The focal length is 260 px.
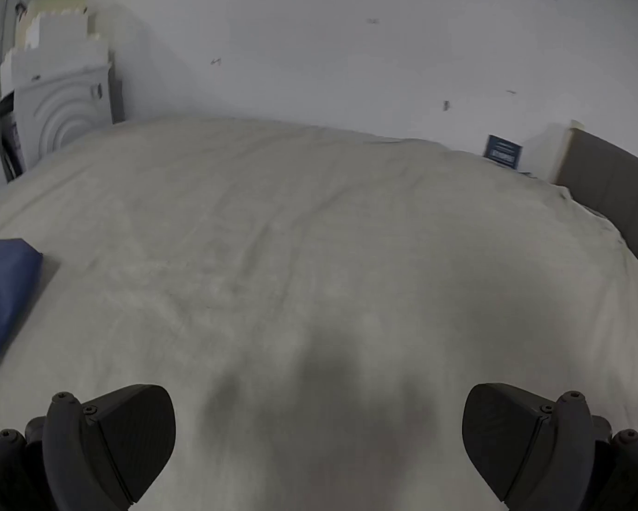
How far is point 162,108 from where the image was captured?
1.02m

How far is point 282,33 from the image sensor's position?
31.15 inches

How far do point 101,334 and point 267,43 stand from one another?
3.708 ft

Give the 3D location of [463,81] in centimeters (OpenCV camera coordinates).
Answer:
(56.7, -68.7, 78.6)

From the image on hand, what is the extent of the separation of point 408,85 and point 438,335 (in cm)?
99.7

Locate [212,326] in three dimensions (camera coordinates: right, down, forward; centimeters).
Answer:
(-8.7, 5.8, 20.0)

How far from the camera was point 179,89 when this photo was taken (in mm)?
963

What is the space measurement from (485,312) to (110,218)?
499 mm

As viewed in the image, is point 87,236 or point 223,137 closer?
point 87,236

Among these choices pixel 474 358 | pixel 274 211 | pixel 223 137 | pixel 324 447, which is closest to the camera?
pixel 324 447

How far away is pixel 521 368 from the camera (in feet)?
0.64

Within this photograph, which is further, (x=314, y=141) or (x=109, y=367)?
(x=314, y=141)

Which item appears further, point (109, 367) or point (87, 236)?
point (87, 236)

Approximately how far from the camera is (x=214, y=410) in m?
0.15

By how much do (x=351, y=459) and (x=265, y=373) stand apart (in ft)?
0.28

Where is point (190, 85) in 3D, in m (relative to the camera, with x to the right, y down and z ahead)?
(-0.588, -0.783, 0.949)

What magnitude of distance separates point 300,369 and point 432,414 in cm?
10.8

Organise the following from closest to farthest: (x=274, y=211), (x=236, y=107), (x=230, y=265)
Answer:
(x=230, y=265), (x=274, y=211), (x=236, y=107)

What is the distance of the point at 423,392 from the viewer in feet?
0.58

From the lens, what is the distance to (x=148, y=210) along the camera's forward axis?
32.3 cm

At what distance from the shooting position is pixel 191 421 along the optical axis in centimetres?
13.7

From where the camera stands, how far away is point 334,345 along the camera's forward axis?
205 mm

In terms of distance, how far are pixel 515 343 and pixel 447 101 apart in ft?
3.27
